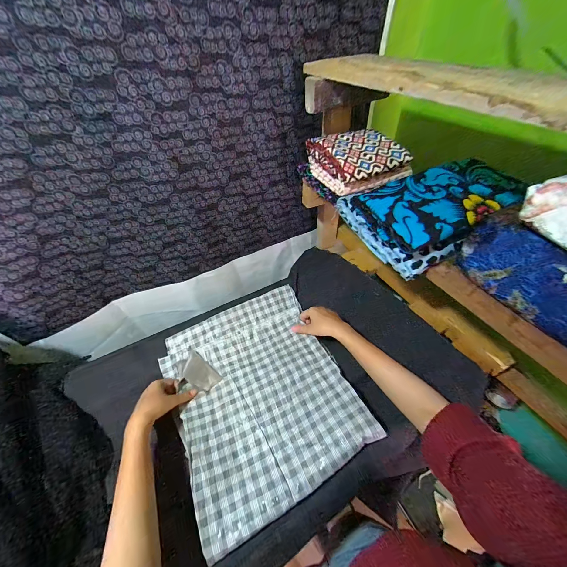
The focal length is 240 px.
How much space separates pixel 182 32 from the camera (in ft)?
1.335

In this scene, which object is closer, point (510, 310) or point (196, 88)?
point (510, 310)

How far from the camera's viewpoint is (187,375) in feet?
1.638

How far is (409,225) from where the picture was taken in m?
0.366

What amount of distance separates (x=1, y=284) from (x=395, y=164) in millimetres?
857

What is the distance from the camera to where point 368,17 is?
0.509 metres

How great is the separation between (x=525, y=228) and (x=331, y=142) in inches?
14.13

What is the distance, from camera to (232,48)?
449mm

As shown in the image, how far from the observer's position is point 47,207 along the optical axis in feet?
1.587

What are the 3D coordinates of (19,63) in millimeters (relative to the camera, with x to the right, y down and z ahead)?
(-389, -323, 352)

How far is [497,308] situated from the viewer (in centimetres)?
32.6

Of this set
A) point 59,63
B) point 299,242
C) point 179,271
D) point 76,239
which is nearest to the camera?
point 59,63

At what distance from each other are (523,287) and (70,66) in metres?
0.720

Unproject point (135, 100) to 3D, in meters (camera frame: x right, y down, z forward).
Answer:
(-0.264, -0.327, 0.427)

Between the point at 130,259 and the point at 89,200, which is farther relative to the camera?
the point at 130,259

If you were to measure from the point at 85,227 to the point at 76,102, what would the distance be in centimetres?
24.6

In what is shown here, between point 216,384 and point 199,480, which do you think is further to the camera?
point 216,384

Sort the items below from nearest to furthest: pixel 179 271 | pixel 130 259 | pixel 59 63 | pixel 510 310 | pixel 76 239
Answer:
pixel 510 310, pixel 59 63, pixel 76 239, pixel 130 259, pixel 179 271

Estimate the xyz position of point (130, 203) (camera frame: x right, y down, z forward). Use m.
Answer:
(-0.345, -0.180, 0.538)

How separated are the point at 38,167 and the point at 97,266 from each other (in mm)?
241

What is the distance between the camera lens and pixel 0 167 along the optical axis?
41.7 cm

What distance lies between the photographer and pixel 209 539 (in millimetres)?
331

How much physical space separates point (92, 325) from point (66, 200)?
373 millimetres
